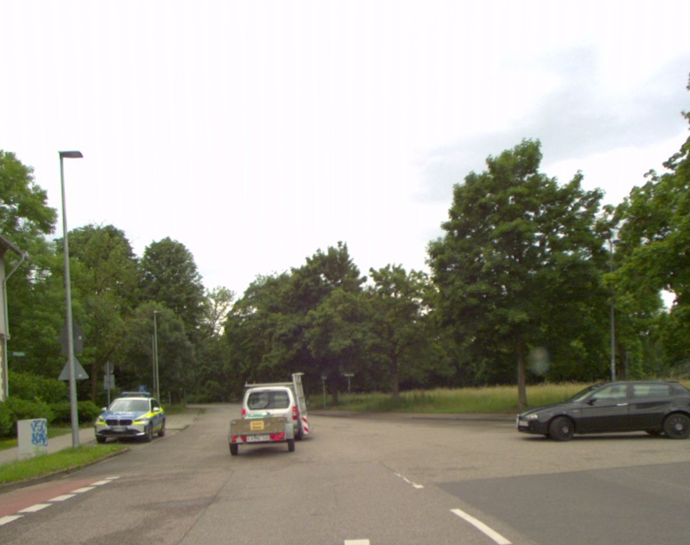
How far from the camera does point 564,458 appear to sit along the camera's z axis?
10376 millimetres

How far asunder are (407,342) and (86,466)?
22.3m

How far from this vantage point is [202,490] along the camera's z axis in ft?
28.0

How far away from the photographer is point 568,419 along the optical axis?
12.6 metres

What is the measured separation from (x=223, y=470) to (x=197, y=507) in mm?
3658

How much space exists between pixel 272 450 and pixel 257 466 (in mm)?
2989

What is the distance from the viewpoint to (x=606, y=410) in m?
12.3

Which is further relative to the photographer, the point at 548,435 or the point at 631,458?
the point at 548,435

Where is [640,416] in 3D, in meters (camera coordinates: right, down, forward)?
(6.88, 3.31, 11.99)

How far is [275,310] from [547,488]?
49713 millimetres

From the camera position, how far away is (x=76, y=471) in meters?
11.5

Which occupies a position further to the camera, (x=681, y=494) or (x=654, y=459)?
(x=654, y=459)

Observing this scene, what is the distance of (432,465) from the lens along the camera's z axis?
1020cm

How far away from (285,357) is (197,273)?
27.8 m

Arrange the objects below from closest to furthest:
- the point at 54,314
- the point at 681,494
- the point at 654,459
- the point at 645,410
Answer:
1. the point at 681,494
2. the point at 654,459
3. the point at 645,410
4. the point at 54,314

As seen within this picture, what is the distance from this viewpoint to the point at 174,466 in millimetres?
11858

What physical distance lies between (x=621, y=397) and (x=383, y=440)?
6600 mm

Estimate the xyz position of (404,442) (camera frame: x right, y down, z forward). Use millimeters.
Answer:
(1718, 4819, 14579)

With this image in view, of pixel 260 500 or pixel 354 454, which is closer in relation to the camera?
pixel 260 500

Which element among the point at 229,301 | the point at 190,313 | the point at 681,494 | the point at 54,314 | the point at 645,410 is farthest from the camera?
the point at 229,301

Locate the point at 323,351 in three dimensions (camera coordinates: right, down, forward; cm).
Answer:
(-140, 514, 3435)

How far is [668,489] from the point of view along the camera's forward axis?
7.12 metres

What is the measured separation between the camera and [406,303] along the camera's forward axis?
103 ft
